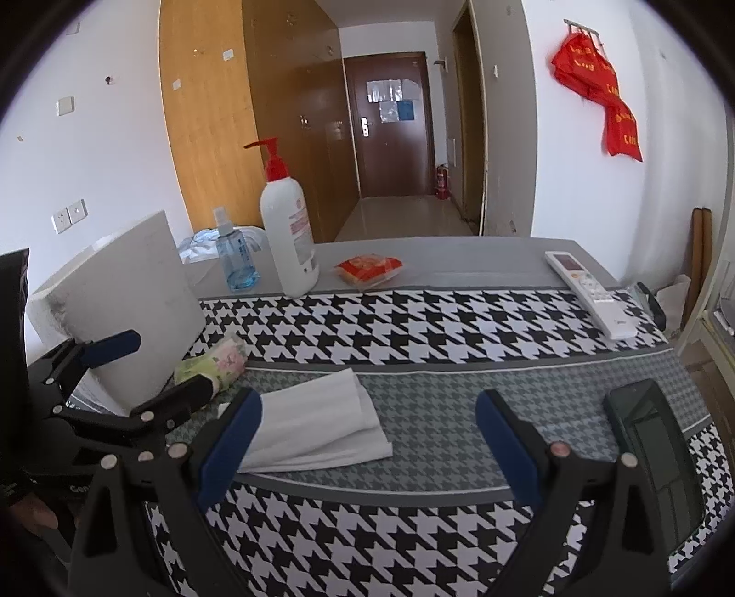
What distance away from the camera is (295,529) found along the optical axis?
0.437 feet

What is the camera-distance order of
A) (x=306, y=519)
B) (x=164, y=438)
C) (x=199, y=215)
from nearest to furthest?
(x=164, y=438)
(x=306, y=519)
(x=199, y=215)

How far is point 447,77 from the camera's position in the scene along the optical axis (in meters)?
2.19

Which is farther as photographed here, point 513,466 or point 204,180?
point 204,180

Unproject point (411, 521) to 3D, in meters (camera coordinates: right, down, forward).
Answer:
(0.026, 0.126, 0.134)

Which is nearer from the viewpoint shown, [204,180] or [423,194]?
[204,180]

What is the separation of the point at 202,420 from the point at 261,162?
1.32 metres

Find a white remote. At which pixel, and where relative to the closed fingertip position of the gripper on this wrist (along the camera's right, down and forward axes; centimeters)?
(590, 287), offset (27.1, -6.7, 13.4)

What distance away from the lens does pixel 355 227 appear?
270.0cm

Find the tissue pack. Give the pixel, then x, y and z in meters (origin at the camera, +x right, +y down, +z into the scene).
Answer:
(216, 361), at (-0.138, 0.044, 0.227)

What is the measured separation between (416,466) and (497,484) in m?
0.06

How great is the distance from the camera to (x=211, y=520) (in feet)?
0.44

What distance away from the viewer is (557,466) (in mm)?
57

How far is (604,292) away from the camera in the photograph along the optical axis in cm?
25.4

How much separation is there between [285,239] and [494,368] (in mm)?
254

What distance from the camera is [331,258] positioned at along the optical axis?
42.8 centimetres

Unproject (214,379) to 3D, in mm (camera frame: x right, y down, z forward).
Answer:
(-137, 60, 220)

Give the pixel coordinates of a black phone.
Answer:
[657,455]

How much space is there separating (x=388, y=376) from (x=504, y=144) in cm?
161.4

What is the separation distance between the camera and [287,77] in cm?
126.0
